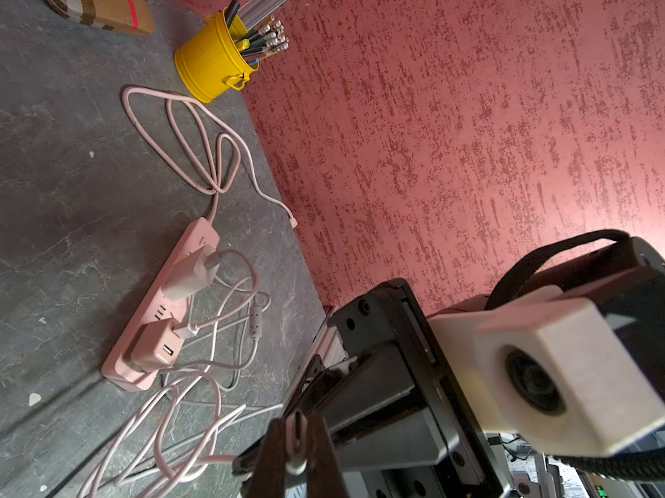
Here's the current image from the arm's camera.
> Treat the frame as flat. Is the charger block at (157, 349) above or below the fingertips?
Above
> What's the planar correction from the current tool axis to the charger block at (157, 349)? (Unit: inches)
4.8in to the left / 4.1in down
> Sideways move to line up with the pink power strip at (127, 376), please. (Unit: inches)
6.2in to the left
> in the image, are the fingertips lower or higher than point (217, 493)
Higher
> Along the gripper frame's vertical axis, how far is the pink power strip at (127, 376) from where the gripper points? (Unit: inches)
5.3in down
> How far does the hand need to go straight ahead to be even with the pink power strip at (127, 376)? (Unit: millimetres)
Around 148mm
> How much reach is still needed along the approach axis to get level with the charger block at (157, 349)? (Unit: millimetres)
Around 148mm
